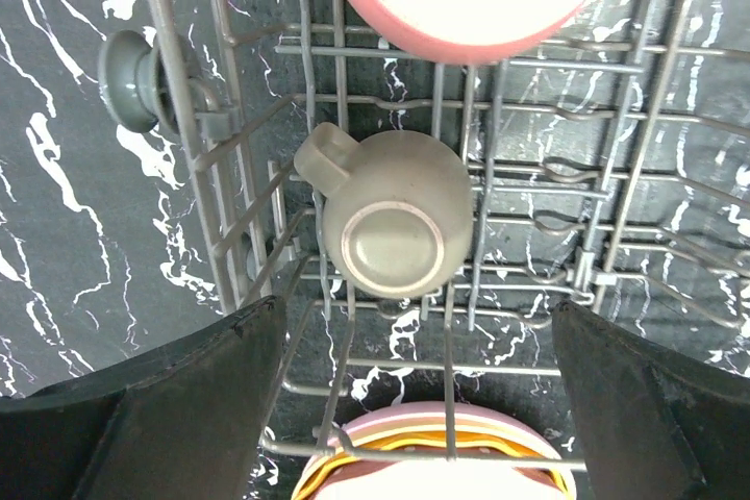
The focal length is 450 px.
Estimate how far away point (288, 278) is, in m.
0.261
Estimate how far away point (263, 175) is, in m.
0.229
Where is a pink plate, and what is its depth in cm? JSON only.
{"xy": [455, 31], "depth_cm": 9.1}
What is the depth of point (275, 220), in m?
0.238
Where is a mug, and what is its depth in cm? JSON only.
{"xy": [391, 179], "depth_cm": 16.8}
